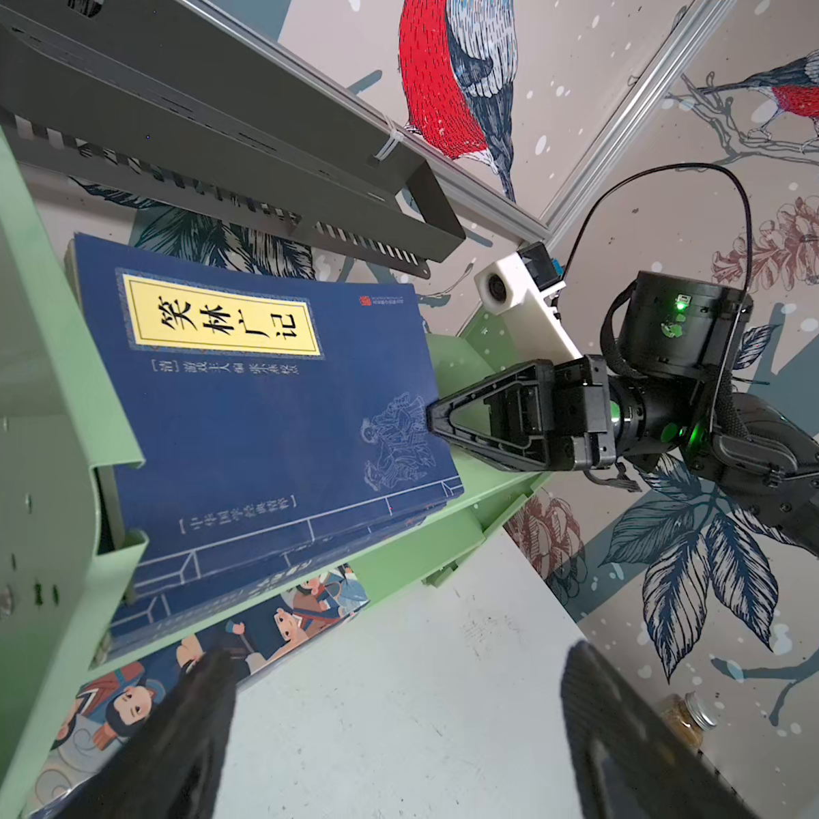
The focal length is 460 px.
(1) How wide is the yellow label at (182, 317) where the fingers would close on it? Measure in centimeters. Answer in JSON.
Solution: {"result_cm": 2.7}
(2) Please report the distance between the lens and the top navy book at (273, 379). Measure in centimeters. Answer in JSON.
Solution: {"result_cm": 21.7}
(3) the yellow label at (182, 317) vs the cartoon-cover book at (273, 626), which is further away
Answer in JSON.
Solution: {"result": "cartoon-cover book"}
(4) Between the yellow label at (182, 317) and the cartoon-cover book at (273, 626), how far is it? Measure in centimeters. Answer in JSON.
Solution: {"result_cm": 22.5}
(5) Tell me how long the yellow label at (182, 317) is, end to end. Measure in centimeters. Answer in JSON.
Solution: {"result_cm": 8.6}
